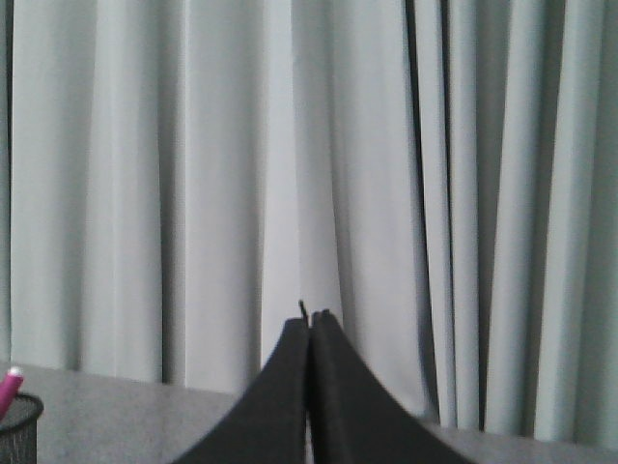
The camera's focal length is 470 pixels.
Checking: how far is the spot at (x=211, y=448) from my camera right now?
Roughly 6.4 centimetres.
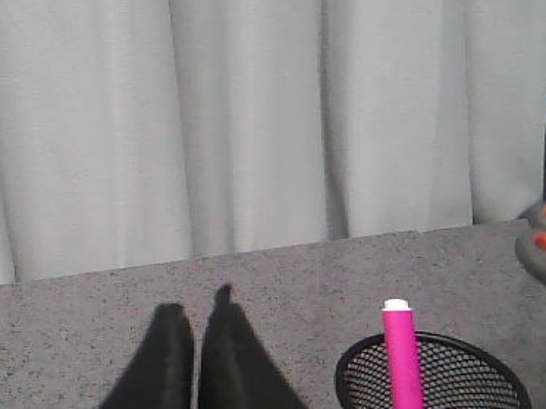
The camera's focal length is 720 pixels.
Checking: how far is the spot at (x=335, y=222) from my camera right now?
Roughly 73.1 centimetres.
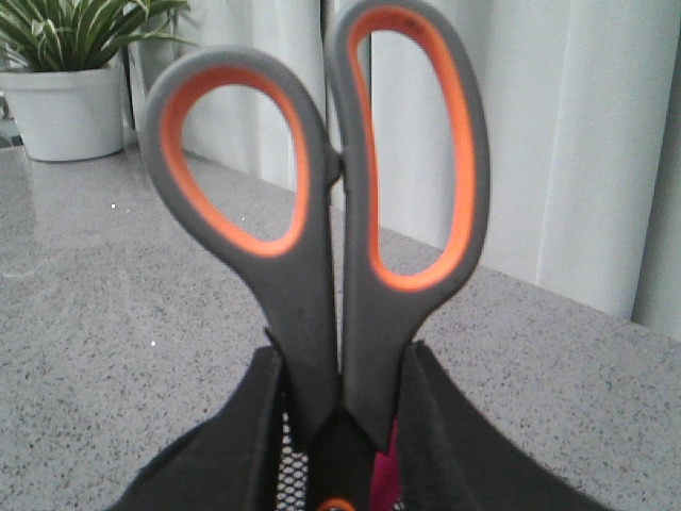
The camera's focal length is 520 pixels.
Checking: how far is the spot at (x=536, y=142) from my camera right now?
Roughly 42.1 centimetres.
